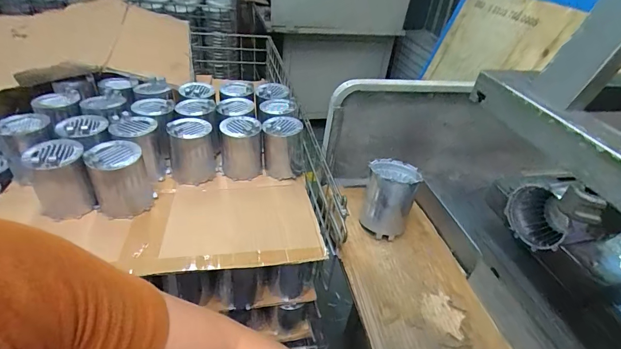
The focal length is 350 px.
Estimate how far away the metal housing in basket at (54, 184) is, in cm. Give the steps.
Endpoints: (49, 140), (69, 218)
Physical size ≈ 14.2 cm
Apparent size = √((69 - 49)² + (218 - 140)²) = 81 px
Distance from the camera = focal length × physical size / apparent size = 350 × 14.2 / 81 = 61.4 cm
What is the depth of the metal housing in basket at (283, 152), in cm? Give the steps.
Endpoints: (282, 116), (283, 179)
Physical size ≈ 14.4 cm
Apparent size = √((283 - 282)² + (179 - 116)²) = 63 px
Distance from the camera = focal length × physical size / apparent size = 350 × 14.4 / 63 = 80.0 cm
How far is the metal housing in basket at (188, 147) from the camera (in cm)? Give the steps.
Endpoints: (191, 117), (191, 185)
Physical size ≈ 14.1 cm
Apparent size = 185 - 117 = 68 px
Distance from the camera = focal length × physical size / apparent size = 350 × 14.1 / 68 = 72.6 cm
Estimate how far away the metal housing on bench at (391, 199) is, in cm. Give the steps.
Endpoints: (402, 161), (376, 238)
Physical size ≈ 15.2 cm
Apparent size = √((402 - 376)² + (238 - 161)²) = 81 px
Distance from the camera = focal length × physical size / apparent size = 350 × 15.2 / 81 = 65.7 cm
